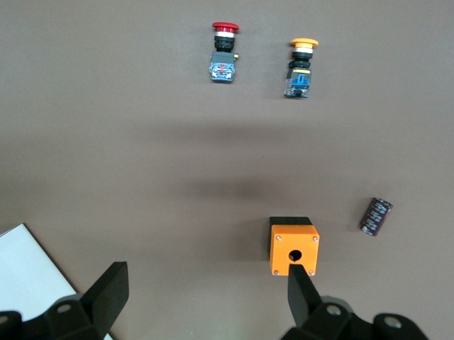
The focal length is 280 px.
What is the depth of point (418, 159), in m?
0.46
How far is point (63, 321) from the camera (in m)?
0.10
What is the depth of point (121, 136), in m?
0.45
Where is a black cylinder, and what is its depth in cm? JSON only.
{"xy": [375, 214], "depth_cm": 46.4}
